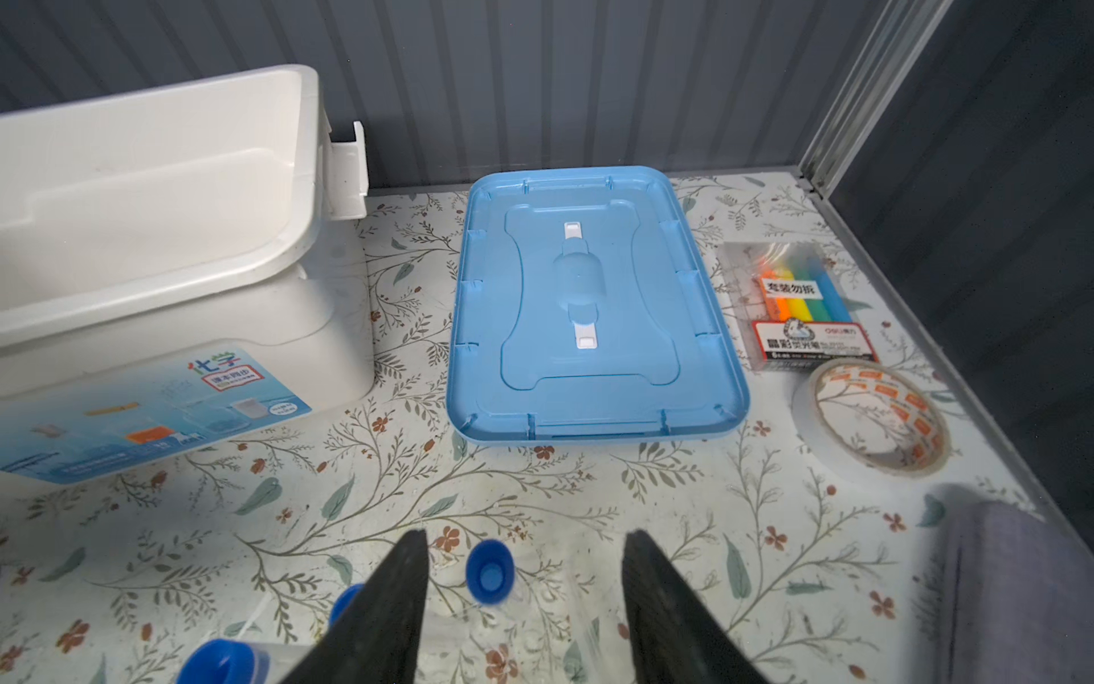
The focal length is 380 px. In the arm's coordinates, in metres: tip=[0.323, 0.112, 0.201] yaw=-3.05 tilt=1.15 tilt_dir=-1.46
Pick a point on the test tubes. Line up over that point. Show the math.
Test tubes: at (488, 571)
Where the gripper would land: (536, 619)
Offset right in the image ≈ -0.011 m
Offset up in the image ≈ 0.001 m
Image right, in the arm's axes = (cos(yaw), sin(yaw)) = (cos(-3.05), sin(-3.05)) = (-0.996, -0.091)
Image up, in the arm's axes = (-sin(yaw), cos(yaw)) = (0.091, -0.996)
Move = offset right · image right + offset up · image up = -0.011 · (-0.996, -0.091) + 0.001 · (0.091, -0.996) = (0.011, 0.000) m
New position = tip + move = (0.323, 0.112) + (0.011, 0.000) = (0.334, 0.112) m
Length of the move = √(0.011² + 0.000²) = 0.011 m
Lined up already (within 0.02 m)? 0.011 < 0.02, so yes
